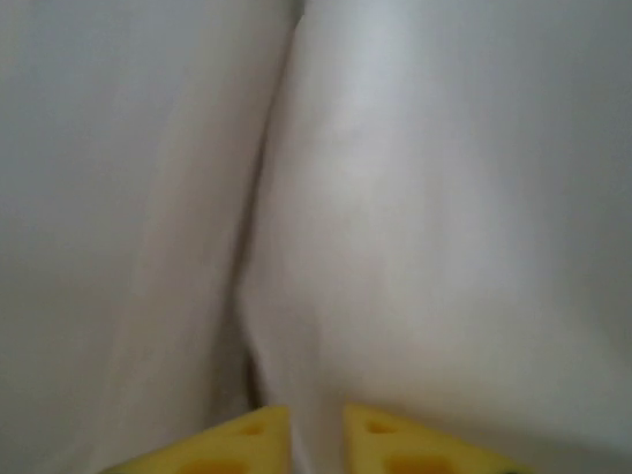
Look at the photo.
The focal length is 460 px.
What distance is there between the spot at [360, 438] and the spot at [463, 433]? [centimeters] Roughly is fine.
roughly 2 cm
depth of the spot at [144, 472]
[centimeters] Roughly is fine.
Looks like 6 cm.
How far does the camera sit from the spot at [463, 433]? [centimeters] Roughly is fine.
It's roughly 8 cm from the lens.
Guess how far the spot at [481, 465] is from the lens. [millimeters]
I'd say 65 mm.
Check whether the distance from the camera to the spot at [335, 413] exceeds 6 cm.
Yes
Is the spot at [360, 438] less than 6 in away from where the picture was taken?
Yes
